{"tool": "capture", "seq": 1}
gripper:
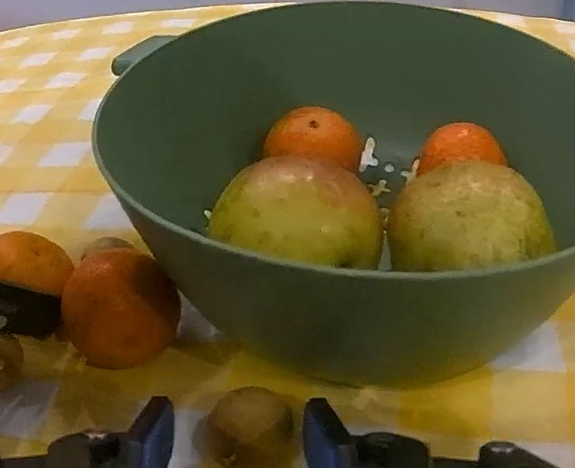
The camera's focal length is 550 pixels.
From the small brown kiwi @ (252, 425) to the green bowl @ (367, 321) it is 2.0 in.
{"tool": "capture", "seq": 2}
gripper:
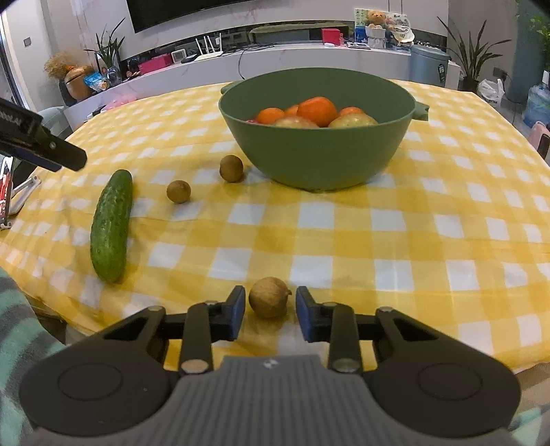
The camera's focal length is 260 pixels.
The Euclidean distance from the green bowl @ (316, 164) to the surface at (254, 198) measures 3.0 in.
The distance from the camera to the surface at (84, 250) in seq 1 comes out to 9.9 in.
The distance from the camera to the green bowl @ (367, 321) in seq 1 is 5.3 in.
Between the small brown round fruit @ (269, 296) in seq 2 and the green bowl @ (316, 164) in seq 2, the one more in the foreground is the small brown round fruit.
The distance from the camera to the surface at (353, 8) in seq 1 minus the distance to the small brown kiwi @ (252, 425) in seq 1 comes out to 4.2 in.
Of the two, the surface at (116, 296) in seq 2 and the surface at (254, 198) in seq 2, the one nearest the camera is the surface at (116, 296) in seq 2.
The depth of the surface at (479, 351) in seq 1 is 6.2 in.
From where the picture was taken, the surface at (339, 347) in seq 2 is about 2.6 in away.
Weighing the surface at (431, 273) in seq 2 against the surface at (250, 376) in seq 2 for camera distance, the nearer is the surface at (250, 376) in seq 2.
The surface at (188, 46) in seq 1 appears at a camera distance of 9.5 in.
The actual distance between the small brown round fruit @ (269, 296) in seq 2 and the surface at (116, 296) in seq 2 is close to 5.4 in.
